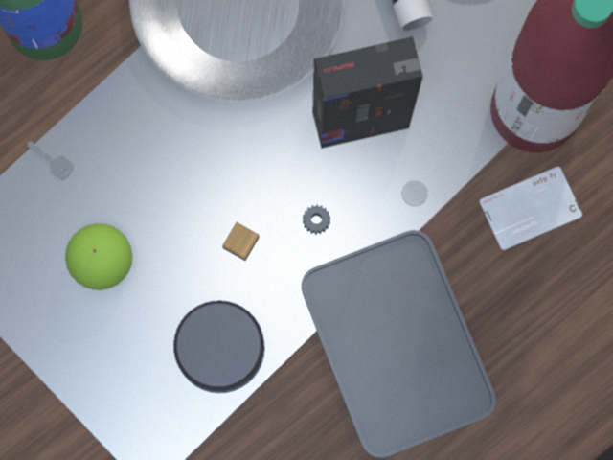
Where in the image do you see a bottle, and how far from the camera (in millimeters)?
(554, 73), 1274 millimeters

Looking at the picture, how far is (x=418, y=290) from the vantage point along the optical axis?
1.477 m

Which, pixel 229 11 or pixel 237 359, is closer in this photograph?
pixel 237 359

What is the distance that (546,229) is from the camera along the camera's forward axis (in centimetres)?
149.1

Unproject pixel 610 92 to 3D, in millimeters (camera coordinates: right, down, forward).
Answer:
(298, -135, 1518)

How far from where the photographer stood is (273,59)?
1.515 m

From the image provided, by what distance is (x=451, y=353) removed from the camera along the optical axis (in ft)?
4.808

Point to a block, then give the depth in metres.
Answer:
[240,241], 1.468 metres

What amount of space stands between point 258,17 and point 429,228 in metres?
0.269

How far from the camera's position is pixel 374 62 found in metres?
1.337

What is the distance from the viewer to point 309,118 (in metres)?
1.512

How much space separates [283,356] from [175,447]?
0.433ft

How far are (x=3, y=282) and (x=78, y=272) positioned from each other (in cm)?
9.2

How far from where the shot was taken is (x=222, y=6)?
5.016 ft

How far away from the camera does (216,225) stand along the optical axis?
1491mm

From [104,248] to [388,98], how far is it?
0.296 meters

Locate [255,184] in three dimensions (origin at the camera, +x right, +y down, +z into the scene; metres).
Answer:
(-0.050, -0.044, 1.499)
